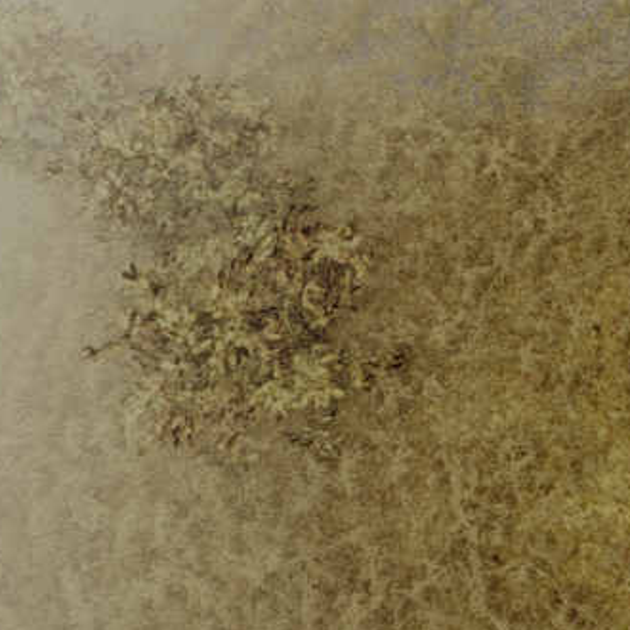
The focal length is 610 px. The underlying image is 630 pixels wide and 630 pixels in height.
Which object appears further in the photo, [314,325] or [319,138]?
[319,138]

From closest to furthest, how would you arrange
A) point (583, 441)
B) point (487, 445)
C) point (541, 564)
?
point (583, 441) → point (541, 564) → point (487, 445)

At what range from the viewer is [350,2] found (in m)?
9.12

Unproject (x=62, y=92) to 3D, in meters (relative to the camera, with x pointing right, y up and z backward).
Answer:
(-4.12, 3.76, -10.62)

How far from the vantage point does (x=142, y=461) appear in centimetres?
944

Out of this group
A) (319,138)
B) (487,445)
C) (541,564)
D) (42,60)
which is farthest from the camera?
(42,60)

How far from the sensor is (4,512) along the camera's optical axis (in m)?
11.5

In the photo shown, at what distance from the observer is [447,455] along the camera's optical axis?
6.49 m

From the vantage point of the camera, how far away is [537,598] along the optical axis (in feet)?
19.1

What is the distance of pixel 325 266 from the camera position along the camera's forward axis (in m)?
7.69

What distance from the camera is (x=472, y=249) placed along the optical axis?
700 centimetres

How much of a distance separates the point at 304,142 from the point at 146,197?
245 cm

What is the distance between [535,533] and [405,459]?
60.9 inches

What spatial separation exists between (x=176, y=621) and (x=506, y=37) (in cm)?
832

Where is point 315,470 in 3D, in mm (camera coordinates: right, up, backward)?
(78, -1711, -7247)

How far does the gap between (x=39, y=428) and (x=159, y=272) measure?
17.7 ft

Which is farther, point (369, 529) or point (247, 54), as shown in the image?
point (247, 54)

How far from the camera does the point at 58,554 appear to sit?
9516 mm

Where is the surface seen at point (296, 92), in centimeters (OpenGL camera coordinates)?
(-25, 359, -960)

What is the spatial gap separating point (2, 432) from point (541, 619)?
31.2 ft

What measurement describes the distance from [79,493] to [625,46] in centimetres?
952

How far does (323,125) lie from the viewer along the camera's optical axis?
361 inches

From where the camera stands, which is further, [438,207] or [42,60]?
[42,60]
